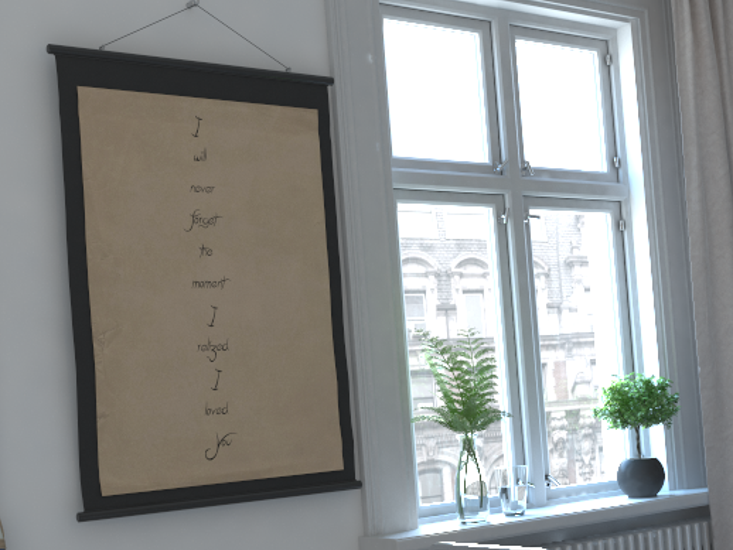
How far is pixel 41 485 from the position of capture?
2.98m

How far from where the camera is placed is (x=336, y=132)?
11.7ft

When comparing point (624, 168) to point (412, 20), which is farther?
point (624, 168)

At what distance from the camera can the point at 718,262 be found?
4054 mm

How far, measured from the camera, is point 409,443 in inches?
139

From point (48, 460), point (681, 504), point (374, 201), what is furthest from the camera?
point (681, 504)

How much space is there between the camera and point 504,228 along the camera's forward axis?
399cm

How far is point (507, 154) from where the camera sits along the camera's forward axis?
4000 millimetres

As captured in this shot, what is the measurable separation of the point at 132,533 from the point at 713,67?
7.84 feet

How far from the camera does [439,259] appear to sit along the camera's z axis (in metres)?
3.86

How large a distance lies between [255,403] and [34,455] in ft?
1.88

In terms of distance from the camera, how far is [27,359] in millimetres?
3004

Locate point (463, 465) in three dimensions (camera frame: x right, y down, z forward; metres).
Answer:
(0.28, 0.55, 3.55)

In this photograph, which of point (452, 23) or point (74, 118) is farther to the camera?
point (452, 23)

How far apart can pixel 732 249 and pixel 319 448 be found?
159 cm

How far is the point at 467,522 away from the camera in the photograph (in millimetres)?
3521

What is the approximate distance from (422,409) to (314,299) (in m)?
0.57

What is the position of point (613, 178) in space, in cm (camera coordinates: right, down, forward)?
(85, -33, 429)

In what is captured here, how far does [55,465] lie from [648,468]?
1.86 meters

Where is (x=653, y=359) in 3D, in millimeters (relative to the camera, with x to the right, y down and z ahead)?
(969, 285, 4177)

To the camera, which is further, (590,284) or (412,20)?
(590,284)

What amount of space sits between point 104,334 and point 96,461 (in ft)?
1.00

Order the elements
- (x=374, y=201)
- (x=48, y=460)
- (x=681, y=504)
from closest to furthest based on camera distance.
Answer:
(x=48, y=460), (x=374, y=201), (x=681, y=504)
